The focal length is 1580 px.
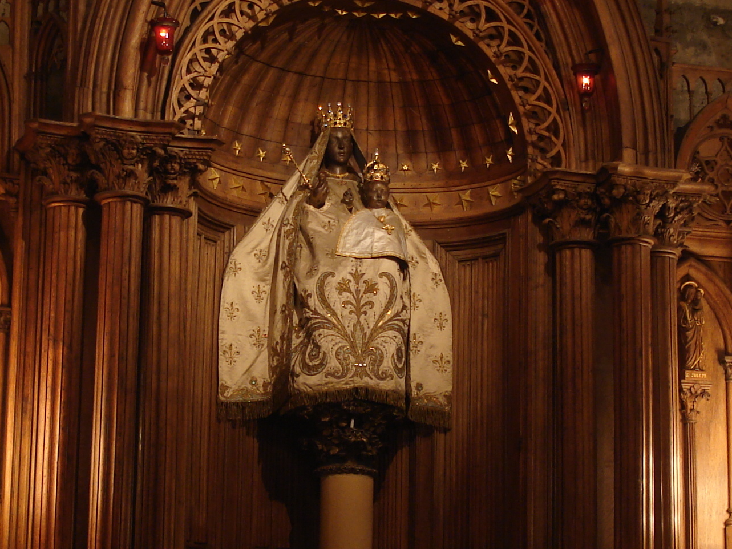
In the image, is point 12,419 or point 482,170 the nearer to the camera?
point 12,419

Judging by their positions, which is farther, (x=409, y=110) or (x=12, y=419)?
(x=409, y=110)

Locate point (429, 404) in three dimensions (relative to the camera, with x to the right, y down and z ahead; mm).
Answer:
(362, 734, 8928)

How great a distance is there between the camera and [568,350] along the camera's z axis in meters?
8.57

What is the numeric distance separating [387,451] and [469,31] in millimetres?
2434

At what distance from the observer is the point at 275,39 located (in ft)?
30.3

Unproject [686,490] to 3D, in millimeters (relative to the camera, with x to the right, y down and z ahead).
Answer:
(1784, 1202, 8748)

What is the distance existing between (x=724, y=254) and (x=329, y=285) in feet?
7.85

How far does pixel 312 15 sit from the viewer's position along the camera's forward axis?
30.2 feet

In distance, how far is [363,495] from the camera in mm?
8454

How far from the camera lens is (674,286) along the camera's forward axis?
8.78 meters

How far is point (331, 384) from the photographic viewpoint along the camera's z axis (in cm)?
852

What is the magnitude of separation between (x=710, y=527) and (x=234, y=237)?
3173mm

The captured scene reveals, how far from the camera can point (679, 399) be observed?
8.96 metres

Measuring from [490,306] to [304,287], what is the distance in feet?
3.87

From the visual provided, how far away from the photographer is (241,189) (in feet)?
30.1

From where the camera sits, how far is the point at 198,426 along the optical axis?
28.0 feet

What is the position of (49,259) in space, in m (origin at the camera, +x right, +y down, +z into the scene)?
(-1.60, -0.07, 8.04)

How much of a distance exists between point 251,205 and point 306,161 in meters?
0.43

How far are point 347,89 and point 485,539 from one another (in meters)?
2.78
